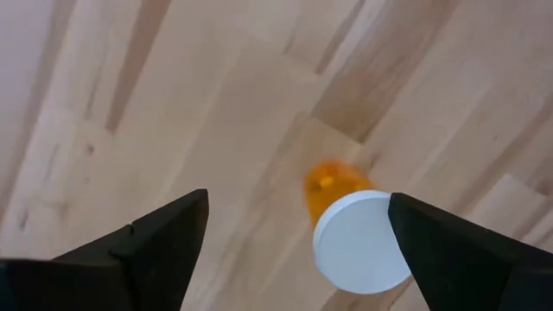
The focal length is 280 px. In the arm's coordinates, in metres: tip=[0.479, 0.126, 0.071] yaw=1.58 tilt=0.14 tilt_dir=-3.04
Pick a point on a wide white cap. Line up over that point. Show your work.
Wide white cap: at (361, 263)
Spot straight below the gripper: (296, 166)
Offset right in the image ≈ 0.024 m
Offset up in the image ≈ -0.024 m
Image right, in the arm's axes = (cos(yaw), sin(yaw)) = (cos(1.58), sin(1.58)) = (-0.009, 1.000)
Image up, in the arm's axes = (-sin(yaw), cos(yaw)) = (-1.000, -0.009)
Move = offset right × image right + offset up × image up = 0.024 × (-0.009, 1.000) + (-0.024) × (-1.000, -0.009) = (0.024, 0.024) m
Goal = tip + move = (0.479, 0.126) + (0.024, 0.024) = (0.503, 0.150) m
Length of the move = √(0.024² + 0.024²) = 0.034 m
Lined up before the move (within 0.02 m)? 0.034 ≥ 0.02, so no
